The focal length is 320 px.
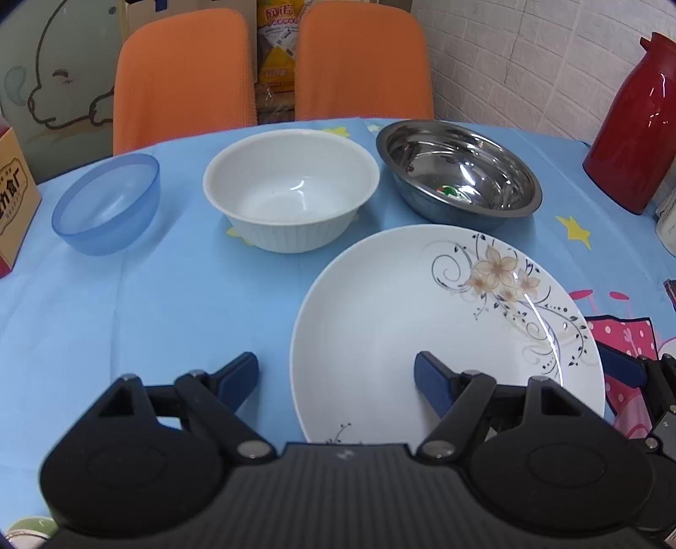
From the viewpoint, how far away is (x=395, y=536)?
37 mm

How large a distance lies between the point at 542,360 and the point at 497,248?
0.260 ft

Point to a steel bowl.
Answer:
[459,171]

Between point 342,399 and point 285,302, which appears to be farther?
point 285,302

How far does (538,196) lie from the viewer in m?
0.215

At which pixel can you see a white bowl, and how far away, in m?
[292,190], 0.239 m

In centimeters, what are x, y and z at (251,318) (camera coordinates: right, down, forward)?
(-5.7, 2.2, 17.7)

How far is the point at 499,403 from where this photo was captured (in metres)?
0.088

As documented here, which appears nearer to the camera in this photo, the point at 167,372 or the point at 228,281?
the point at 167,372

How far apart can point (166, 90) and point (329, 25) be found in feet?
1.358

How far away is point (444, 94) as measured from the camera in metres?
0.871

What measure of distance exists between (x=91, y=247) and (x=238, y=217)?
121 mm

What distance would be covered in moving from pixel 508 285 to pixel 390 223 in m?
0.099

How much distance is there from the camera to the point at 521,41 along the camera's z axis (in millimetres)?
505

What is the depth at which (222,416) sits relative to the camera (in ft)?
0.233

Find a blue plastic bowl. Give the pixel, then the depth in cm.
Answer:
(108, 203), 21.8 cm

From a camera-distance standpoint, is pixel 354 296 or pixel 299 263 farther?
pixel 299 263

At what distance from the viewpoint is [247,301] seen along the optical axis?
18.3 cm

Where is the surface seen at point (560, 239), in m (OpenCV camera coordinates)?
(0.203, -0.040, 0.253)

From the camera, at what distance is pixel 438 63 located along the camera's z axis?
0.846 m
